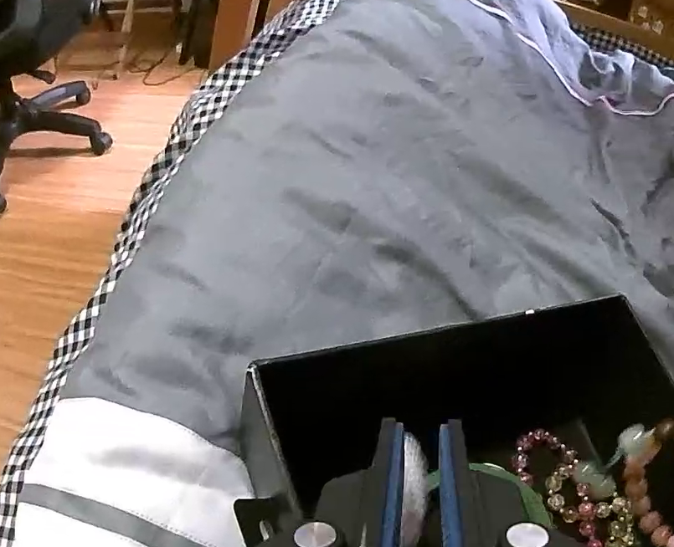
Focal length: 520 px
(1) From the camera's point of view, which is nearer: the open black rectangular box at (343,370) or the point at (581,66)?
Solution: open black rectangular box at (343,370)
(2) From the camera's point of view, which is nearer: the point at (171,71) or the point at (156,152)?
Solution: point at (156,152)
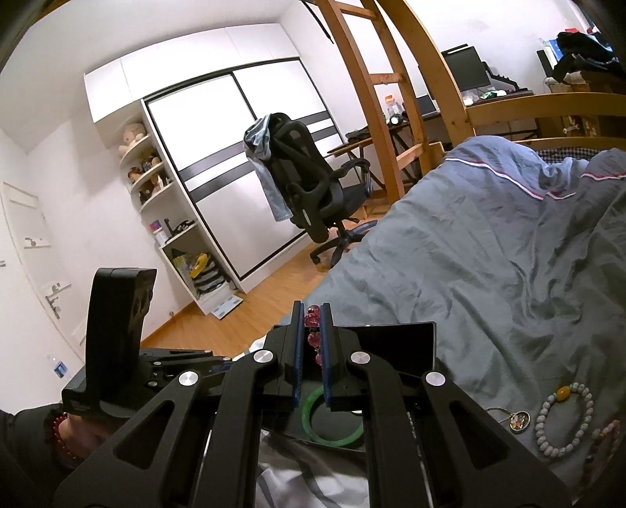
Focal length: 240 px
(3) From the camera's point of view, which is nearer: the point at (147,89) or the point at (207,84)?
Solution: point at (147,89)
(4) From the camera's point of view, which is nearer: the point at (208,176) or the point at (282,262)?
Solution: point at (208,176)
